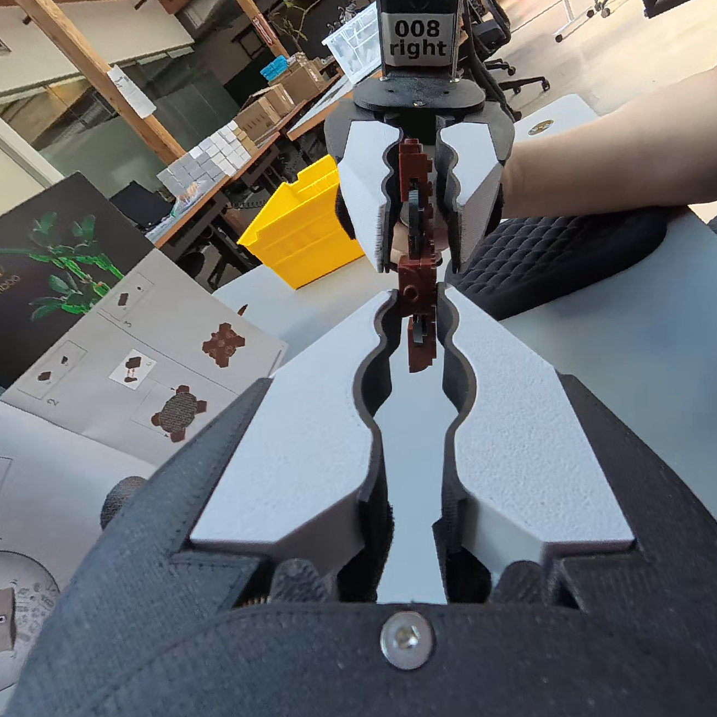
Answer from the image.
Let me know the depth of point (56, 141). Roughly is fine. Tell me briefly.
Approximately 525 centimeters.
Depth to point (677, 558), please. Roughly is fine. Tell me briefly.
Approximately 6 centimeters.
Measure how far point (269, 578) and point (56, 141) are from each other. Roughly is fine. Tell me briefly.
approx 656 centimeters
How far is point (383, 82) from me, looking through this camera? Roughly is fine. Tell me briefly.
It's about 24 centimeters away.
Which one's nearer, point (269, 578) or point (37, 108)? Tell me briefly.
Point (269, 578).
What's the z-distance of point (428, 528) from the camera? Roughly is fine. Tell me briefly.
Depth: 26 centimeters.
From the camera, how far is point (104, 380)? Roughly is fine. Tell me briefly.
Point (104, 380) sits about 42 centimeters away.
